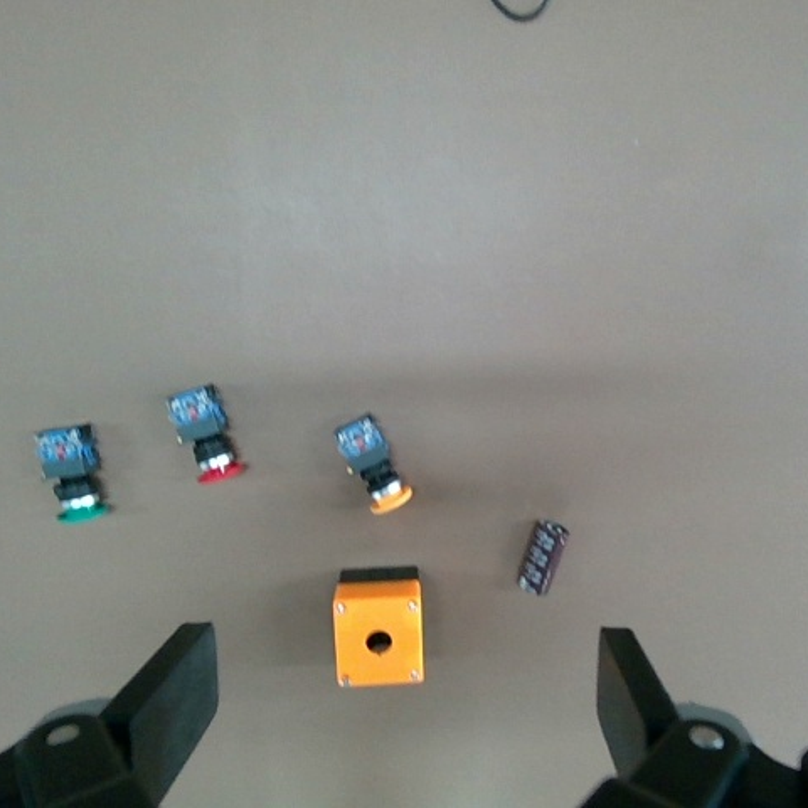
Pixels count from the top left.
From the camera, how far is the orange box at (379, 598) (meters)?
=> Approximately 0.536 meters
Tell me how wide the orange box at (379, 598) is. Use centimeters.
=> Approximately 7.2 centimeters
